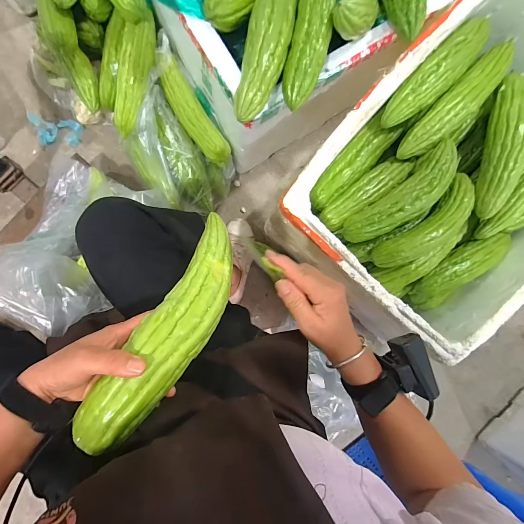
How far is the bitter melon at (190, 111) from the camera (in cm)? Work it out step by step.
Edge pixels: (157, 55), (227, 166)
Physical size ~ 29.4 cm
Apparent size = sqrt((227 - 157)**2 + (166 - 55)**2) = 131 px
Focal length ~ 300 px
Distance = focal length * physical size / apparent size = 300 * 29.4 / 131 = 67.3 cm
